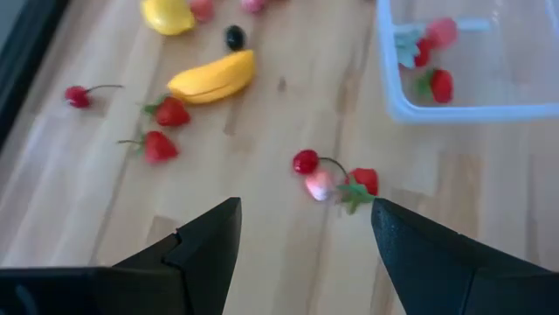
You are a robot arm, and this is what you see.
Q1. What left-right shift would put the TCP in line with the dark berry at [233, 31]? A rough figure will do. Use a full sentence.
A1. The left/right gap between the gripper fingers and the dark berry at [233, 31] measures 6 centimetres to the left.

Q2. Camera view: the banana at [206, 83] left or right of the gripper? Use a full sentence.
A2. From the hand's current position, the banana at [206, 83] is to the left.

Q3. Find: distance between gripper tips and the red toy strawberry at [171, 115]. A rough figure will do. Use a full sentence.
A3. The straight-line distance between the gripper tips and the red toy strawberry at [171, 115] is 22 centimetres.

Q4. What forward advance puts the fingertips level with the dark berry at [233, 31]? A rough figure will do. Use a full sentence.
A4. The forward offset of the dark berry at [233, 31] from the gripper's fingertips along the approach axis is 23 centimetres.

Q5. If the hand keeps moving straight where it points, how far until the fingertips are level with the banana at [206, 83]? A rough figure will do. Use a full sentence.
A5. Depth-wise, along the approach, the banana at [206, 83] lies in front of the fingers by 19 centimetres.

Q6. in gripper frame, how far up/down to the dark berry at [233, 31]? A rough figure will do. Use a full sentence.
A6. The up/down move of the end effector in its own frame that lines it up with the dark berry at [233, 31] is 8 centimetres up.

